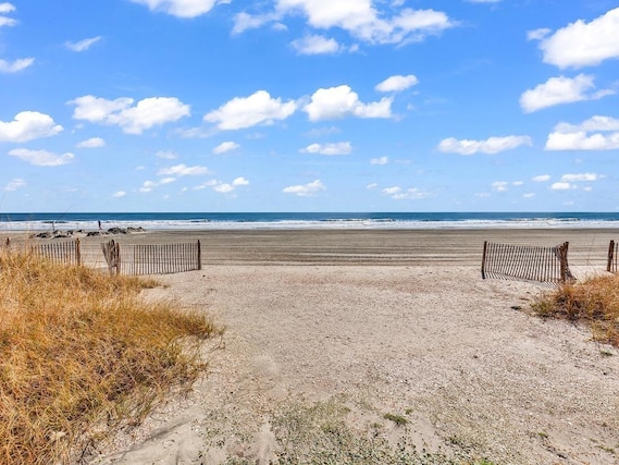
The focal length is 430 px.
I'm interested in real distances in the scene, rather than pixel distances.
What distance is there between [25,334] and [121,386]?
4.53 feet

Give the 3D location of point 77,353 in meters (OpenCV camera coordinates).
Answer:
(-2.65, 1.38, 5.02)

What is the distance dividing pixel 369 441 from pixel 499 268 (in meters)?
12.0

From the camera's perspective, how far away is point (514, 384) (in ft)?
16.7

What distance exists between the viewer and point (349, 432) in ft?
13.3

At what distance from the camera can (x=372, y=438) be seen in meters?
3.98

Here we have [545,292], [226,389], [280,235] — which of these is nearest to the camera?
[226,389]

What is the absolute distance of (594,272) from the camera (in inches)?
485

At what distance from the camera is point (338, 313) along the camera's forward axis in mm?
8576

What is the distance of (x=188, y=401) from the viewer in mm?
4704

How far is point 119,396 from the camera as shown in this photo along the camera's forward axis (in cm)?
455

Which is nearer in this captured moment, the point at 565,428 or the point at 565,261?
the point at 565,428

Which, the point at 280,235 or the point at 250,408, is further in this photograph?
the point at 280,235

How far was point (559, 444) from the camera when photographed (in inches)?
152

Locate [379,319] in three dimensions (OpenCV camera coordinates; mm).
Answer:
(1302, 1629, 8093)

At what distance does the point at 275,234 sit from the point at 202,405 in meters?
31.8

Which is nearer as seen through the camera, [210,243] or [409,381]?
[409,381]

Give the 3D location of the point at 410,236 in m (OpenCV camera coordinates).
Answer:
(7.69, 0.35, 32.86)

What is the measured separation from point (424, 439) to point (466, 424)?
20.9 inches

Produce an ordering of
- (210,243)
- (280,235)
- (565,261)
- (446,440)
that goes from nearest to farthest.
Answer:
1. (446,440)
2. (565,261)
3. (210,243)
4. (280,235)

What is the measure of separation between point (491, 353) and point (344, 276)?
7138 mm

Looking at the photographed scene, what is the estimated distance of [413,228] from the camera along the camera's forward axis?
155 feet

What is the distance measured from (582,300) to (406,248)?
15684mm
